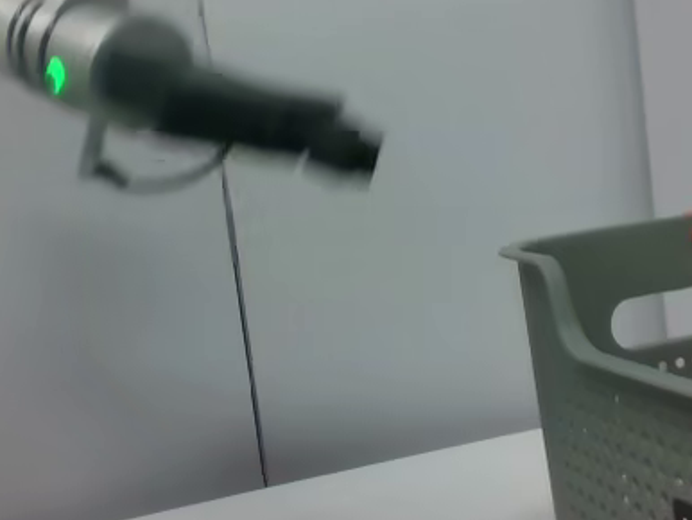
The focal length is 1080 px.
Operator: Quick one: depth of pixel column 481, row 257?
Robot: about 91.8cm
Operator: how far away is pixel column 662, row 330 from the camera in this shot
Robot: about 96.4cm
Operator: Which is farther away in this picture, pixel column 588, row 429 or pixel column 379, row 182?
Robot: pixel column 379, row 182
Operator: Checking: how far is pixel column 626, row 60 from my camera right now?
Robot: about 92.4cm
Operator: Depth to pixel column 178, row 352, please.
Robot: about 86.1cm
Operator: Tell me the distance between the camera and pixel column 519, row 130.
Robot: about 91.2cm
